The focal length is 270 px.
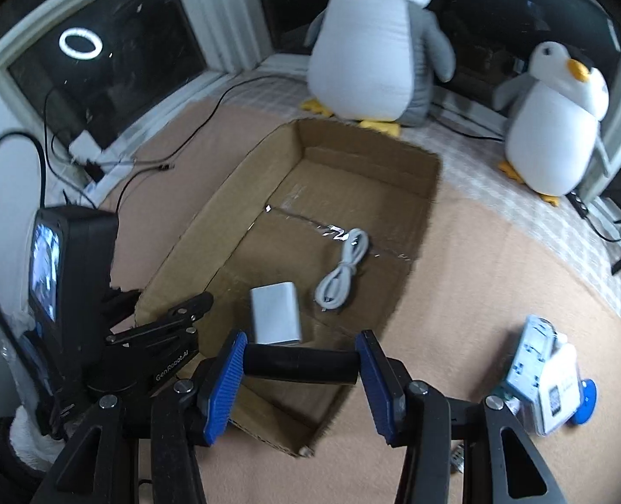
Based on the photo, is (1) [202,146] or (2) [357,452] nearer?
(2) [357,452]

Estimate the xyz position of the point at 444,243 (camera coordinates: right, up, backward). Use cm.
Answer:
(13.2, 1.0, -24.0)

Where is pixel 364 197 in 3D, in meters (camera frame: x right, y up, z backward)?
(0.056, 0.057, -0.268)

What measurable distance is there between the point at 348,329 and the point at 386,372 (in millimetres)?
126

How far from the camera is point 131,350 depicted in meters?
0.122

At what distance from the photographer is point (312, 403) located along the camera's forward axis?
0.182 m

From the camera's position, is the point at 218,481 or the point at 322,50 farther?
the point at 322,50

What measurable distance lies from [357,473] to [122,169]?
1.727 ft

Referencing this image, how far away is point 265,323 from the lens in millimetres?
193

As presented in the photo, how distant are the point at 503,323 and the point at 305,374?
204 millimetres

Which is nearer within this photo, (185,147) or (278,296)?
(278,296)

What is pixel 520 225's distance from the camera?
0.789 feet

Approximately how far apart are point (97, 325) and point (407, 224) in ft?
0.835

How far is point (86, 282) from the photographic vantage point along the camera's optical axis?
83 mm

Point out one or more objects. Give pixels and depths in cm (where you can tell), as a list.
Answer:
- blue disc [585,394]
- shallow cardboard box [385,162]: 25.6 cm
- coiled white cable [344,270]
- white plug charger [275,313]: 19.6 cm

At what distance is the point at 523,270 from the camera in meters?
0.214

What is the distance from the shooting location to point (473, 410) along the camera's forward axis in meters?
0.064

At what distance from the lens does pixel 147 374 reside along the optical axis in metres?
0.112
